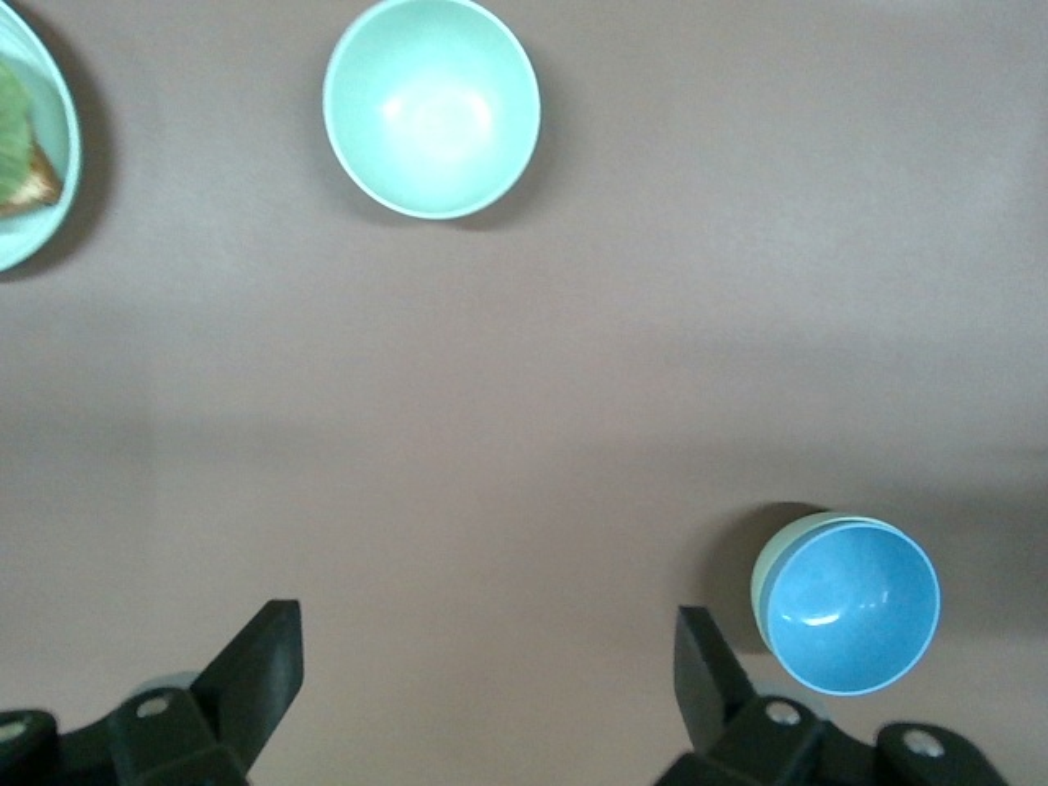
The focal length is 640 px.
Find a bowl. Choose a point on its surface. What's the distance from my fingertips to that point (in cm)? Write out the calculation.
Where the fingertips would meet: at (489, 640), depth ≈ 16.4 cm
Bowl: at (431, 85), depth ≈ 43.1 cm
Ahead = object depth − fingertip depth = 43.1 − 16.4 = 26.7 cm
Right of the fingertips ≈ -5.6 cm
Down from the fingertips ≈ -27.7 cm
Total distance = √(ahead² + right² + down²) = √(26.7² + (-5.6)² + (-27.7)²) = 38.9 cm
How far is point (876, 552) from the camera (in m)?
0.50
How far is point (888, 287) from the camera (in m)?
0.49
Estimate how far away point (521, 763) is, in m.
0.56
